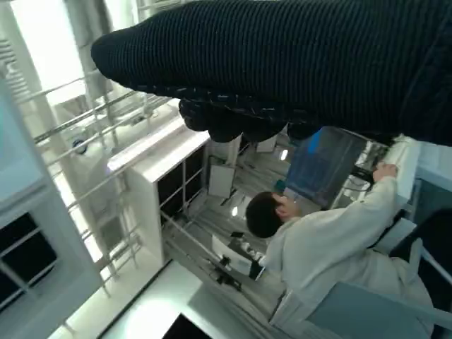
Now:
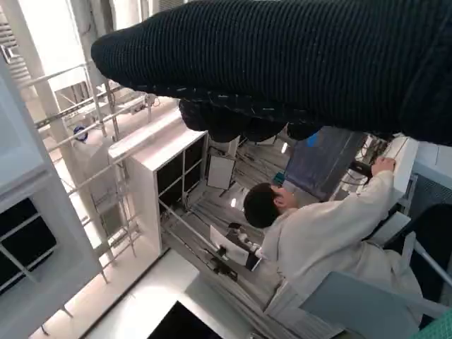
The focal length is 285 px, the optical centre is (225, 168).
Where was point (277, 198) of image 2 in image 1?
[279, 206]
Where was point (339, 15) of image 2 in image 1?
on the gripper
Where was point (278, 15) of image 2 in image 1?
on the gripper
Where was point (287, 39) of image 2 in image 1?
on the gripper
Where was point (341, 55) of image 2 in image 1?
on the gripper
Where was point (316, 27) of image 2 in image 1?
on the gripper
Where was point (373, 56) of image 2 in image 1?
on the gripper
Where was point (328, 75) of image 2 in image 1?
on the gripper
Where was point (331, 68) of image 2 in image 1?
on the gripper
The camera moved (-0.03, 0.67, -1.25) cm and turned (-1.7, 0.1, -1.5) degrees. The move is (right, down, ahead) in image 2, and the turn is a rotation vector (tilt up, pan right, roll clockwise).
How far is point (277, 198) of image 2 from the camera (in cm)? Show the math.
Same point in image 1: (279, 206)
Lens distortion: small
With the camera's turn undone = (279, 206) rotated by (1.7, -0.1, 1.5) degrees = (277, 199)
Disparity in y = 199 - 198 = 1 px, too small to triangulate
Estimated depth ≈ 122.0 cm
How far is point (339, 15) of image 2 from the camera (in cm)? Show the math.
Same point in image 1: it moves with the camera, so can't triangulate
Estimated depth ≈ 5.6 cm
